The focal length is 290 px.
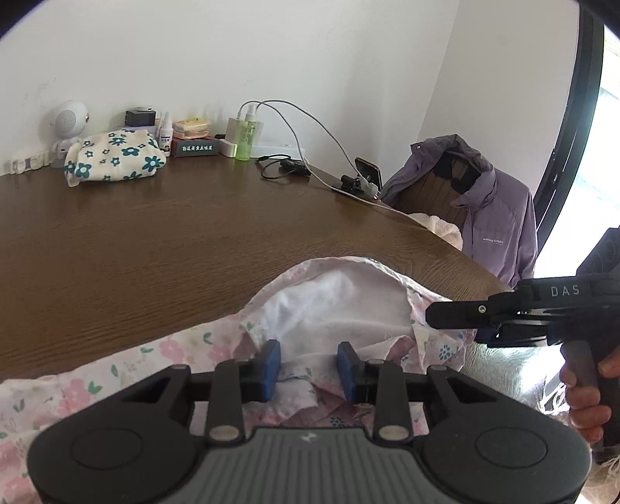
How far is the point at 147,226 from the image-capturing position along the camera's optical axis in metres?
0.27

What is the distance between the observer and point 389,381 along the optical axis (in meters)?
0.09

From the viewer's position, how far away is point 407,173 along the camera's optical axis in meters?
0.86

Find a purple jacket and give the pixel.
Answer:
(492, 217)

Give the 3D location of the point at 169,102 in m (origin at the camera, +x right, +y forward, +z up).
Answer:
(-0.314, 0.499, 0.398)

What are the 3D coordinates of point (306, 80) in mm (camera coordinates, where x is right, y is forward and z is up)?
(-10, 669, 564)

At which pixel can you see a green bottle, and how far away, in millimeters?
(248, 138), 553 millimeters

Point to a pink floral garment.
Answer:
(329,306)

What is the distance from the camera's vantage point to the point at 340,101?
2.574ft

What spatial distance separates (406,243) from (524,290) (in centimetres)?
27.8

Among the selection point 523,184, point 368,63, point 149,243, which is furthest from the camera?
point 368,63

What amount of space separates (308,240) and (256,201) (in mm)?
115

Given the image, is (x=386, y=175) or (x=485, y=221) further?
(x=386, y=175)

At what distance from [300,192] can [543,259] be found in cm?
111.2

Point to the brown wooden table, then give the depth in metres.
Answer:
(155, 240), 0.252 metres

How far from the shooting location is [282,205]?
0.40 metres

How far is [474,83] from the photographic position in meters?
0.86

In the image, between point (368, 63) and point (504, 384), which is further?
point (368, 63)

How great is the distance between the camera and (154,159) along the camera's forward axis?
0.36m

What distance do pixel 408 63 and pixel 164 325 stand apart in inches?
46.68

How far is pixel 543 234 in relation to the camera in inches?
34.94
